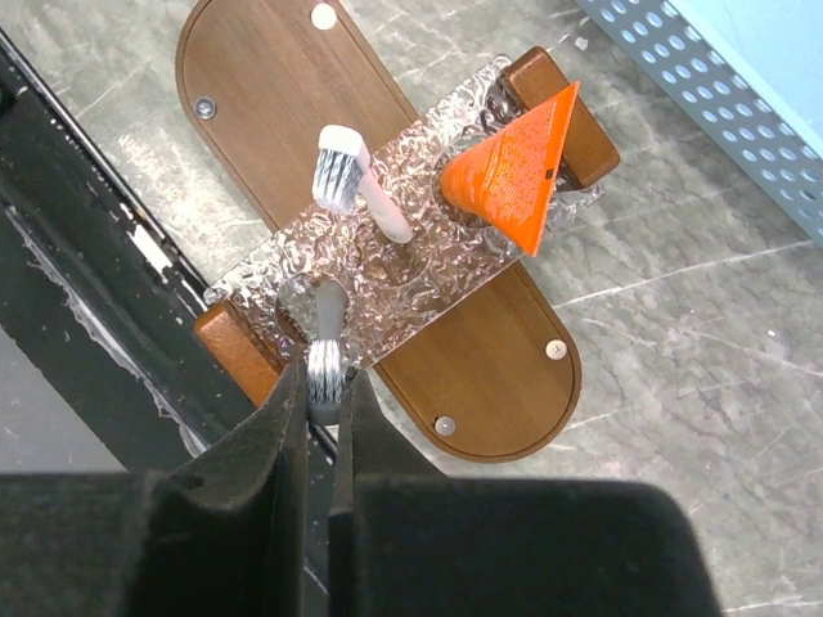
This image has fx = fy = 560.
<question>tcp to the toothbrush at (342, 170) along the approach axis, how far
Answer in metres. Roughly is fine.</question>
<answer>It's 0.02 m.</answer>
